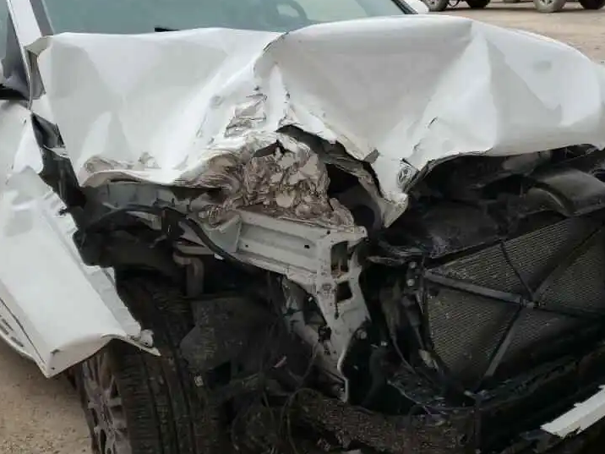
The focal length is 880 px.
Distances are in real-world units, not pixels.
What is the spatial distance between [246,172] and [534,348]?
1004 mm

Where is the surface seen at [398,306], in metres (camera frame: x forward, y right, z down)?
(2.26, 0.25, 0.20)

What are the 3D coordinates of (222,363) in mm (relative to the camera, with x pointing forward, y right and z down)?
(2574, -233, 399)

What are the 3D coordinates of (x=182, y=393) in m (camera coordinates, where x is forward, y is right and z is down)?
(2.48, -0.34, 0.47)

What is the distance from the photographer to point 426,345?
2282mm

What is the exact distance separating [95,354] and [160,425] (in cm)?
31

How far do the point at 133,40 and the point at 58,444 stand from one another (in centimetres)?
161

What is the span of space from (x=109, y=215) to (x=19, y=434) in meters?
1.42

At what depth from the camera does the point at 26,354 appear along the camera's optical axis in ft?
8.99

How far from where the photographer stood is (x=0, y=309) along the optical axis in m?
2.64

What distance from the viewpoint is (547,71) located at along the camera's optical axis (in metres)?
2.54

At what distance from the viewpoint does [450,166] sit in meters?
2.49

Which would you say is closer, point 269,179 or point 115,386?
point 269,179

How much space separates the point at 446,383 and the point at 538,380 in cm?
27

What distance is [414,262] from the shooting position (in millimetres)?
2198

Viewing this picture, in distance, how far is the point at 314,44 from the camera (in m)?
2.39

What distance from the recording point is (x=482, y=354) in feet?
7.91

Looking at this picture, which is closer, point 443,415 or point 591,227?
point 443,415

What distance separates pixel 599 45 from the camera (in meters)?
13.9

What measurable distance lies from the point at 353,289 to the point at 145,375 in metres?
0.66
